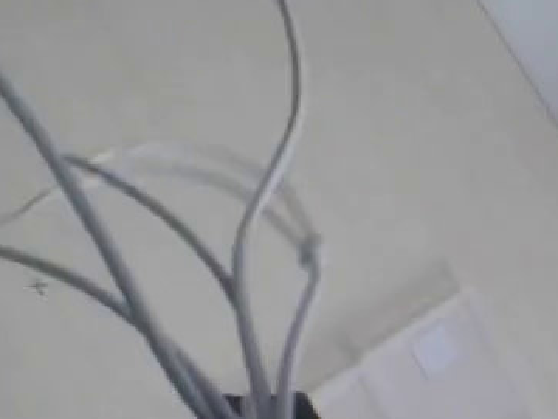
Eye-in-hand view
Give me the range from the camera to point x=324, y=351. Give it in inches.
17.3 inches

Depth reading at point x=423, y=208 (inches)?
19.8 inches

Does the camera see point x=366, y=289 from a shorter distance than point x=470, y=64? Answer yes or no.
yes

In terms of depth, which comes first from the camera: point x=506, y=0 or point x=253, y=343?
point x=253, y=343

Q: distance between point x=366, y=289 and point x=506, y=0 (inches)?
8.6 inches

